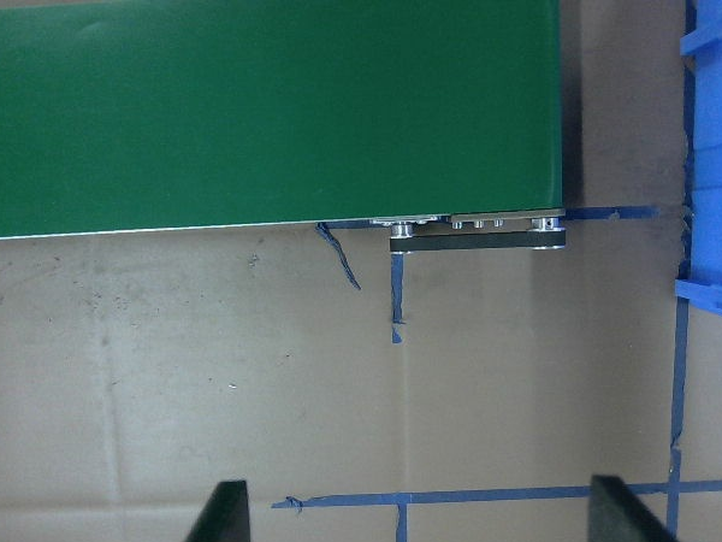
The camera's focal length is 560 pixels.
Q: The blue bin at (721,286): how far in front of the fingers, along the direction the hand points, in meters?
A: 0.244 meters ahead.
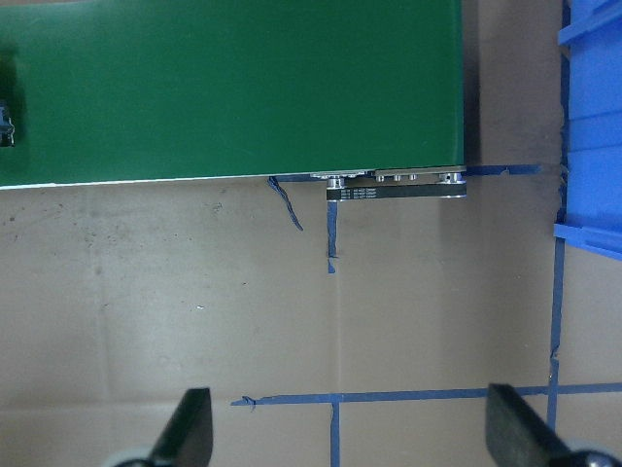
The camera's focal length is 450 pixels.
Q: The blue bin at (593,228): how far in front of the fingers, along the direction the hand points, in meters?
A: 0.246 meters ahead.
